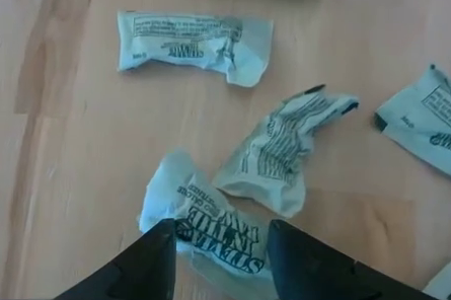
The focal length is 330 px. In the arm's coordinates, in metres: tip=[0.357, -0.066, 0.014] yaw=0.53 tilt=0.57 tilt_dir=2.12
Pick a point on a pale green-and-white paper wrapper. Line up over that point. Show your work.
Pale green-and-white paper wrapper: pixel (258, 174)
Going straight down, the gripper lands at: (223, 233)
Error right in the image ≈ 0.013 m
Error up in the image ≈ 0.020 m
Image right, in the arm's axes = (cos(yaw), sin(yaw)) = (cos(0.53), sin(0.53)) = (0.863, 0.506)
Image up, in the arm's axes = (-sin(yaw), cos(yaw)) = (-0.506, 0.863)
Move = error right × image right + error up × image up = 0.013 × (0.863, 0.506) + 0.020 × (-0.506, 0.863) = (0.001, 0.024) m
New position = tip + move = (0.357, -0.066) + (0.001, 0.024) = (0.358, -0.042) m
Distance to move = √(0.001² + 0.024²) = 0.024 m
Lined up to begin with (within 0.02 m)? 0.024 ≥ 0.02, so no
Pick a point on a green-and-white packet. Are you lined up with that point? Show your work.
Green-and-white packet: pixel (218, 43)
Going straight down, the gripper lands at: (223, 233)
Error right in the image ≈ -0.001 m
Error up in the image ≈ 0.068 m
Image right, in the arm's axes = (cos(yaw), sin(yaw)) = (cos(0.53), sin(0.53)) = (0.863, 0.506)
Image up, in the arm's axes = (-sin(yaw), cos(yaw)) = (-0.506, 0.863)
Move = error right × image right + error up × image up = -0.001 × (0.863, 0.506) + 0.068 × (-0.506, 0.863) = (-0.035, 0.058) m
New position = tip + move = (0.357, -0.066) + (-0.035, 0.058) = (0.322, -0.008) m
Distance to move = √((-0.035)² + 0.058²) = 0.068 m
Lined up (within 0.02 m)? 0.068 ≥ 0.02, so no
